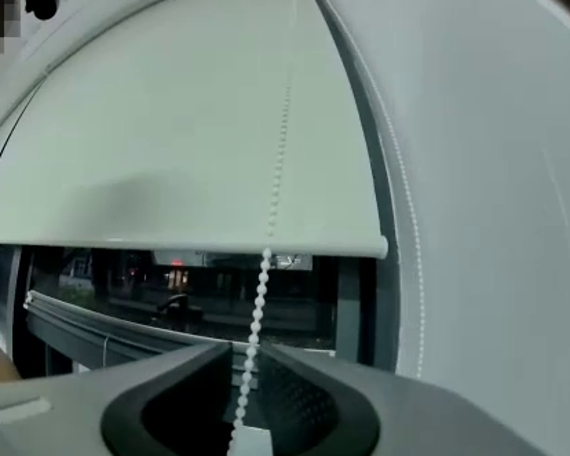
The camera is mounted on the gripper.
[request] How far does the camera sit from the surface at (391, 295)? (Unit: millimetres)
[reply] 214 millimetres.
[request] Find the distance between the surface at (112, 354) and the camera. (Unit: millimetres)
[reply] 215 millimetres.
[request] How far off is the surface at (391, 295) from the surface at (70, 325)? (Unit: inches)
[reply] 19.6 inches.
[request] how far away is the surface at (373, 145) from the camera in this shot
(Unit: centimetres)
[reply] 26.1 centimetres.
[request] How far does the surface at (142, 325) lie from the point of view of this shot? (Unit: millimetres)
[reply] 236 millimetres.
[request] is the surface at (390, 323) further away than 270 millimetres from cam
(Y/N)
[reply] N.
